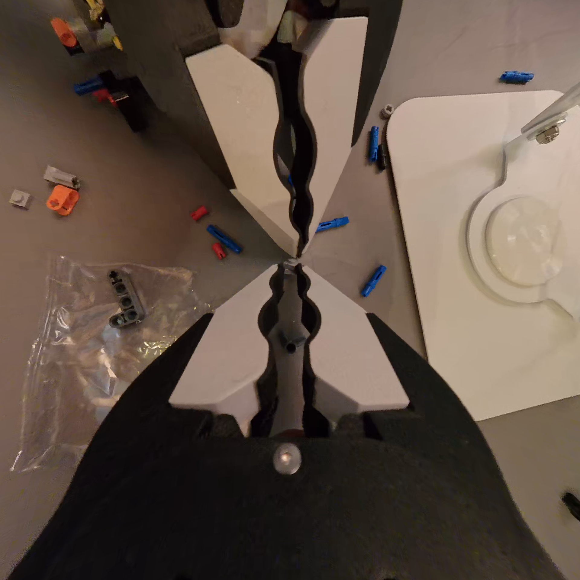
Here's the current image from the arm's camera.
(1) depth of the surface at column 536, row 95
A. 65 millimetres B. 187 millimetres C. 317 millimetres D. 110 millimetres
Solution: B. 187 millimetres
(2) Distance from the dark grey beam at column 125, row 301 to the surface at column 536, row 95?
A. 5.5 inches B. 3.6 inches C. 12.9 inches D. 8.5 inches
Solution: C. 12.9 inches
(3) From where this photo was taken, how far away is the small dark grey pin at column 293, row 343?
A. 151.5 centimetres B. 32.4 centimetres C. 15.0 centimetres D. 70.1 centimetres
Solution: C. 15.0 centimetres
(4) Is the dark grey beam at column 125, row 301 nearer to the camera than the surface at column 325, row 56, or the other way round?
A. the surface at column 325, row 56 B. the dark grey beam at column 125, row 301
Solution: A. the surface at column 325, row 56
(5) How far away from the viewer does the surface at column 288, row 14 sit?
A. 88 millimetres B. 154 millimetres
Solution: A. 88 millimetres
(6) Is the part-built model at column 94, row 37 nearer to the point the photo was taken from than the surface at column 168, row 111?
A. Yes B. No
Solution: B. No
